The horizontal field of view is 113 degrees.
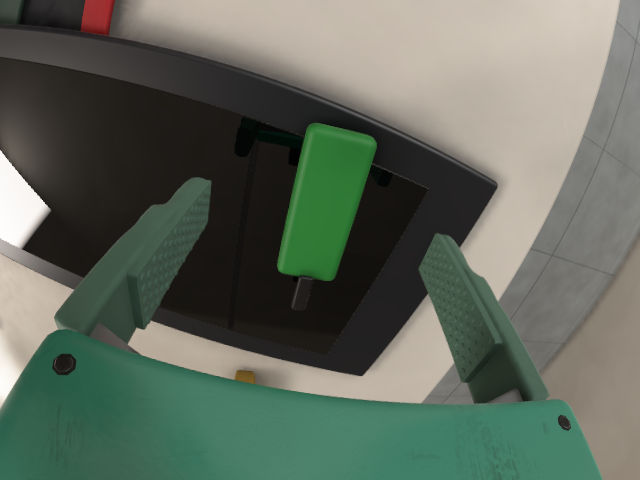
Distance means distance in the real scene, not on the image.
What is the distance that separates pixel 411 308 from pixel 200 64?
0.757ft

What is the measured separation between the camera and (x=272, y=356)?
0.912 feet

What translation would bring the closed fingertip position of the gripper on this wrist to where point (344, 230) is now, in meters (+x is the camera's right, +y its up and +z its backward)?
(0.014, 0.000, -0.050)

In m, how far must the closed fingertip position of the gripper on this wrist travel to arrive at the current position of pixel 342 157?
0.048

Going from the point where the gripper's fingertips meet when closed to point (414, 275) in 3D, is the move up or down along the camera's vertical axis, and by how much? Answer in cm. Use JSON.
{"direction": "down", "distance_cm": 3.2}

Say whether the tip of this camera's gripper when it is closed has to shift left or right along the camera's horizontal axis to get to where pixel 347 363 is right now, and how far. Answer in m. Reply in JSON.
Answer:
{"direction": "right", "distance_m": 0.024}

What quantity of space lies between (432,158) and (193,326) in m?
0.228

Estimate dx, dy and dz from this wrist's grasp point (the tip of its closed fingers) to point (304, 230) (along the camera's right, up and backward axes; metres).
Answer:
(-0.011, 0.000, -0.049)

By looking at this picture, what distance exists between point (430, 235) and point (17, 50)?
1.087 feet

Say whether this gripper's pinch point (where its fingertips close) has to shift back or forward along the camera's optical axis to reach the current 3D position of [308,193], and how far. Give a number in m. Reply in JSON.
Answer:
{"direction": "forward", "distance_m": 0.036}

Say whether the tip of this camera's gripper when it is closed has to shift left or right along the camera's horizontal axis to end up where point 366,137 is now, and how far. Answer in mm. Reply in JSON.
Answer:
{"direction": "right", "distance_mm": 24}

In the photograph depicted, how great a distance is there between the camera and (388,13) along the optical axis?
15.3cm

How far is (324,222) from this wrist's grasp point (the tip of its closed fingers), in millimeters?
47

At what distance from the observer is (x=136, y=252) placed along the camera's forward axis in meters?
0.081

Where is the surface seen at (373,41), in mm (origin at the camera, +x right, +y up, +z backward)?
(31, 115, -162)

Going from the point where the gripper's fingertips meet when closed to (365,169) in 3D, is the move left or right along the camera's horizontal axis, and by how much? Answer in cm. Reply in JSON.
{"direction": "right", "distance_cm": 2.4}

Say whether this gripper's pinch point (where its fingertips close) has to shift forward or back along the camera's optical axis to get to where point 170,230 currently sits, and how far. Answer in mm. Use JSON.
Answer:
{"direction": "back", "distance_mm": 50}

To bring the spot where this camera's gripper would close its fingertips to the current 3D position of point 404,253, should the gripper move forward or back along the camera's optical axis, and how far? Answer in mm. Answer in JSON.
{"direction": "forward", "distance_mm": 78}

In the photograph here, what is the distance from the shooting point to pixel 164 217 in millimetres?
99

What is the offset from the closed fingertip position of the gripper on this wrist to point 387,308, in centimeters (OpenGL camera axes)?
(5.3, -6.0, -10.5)
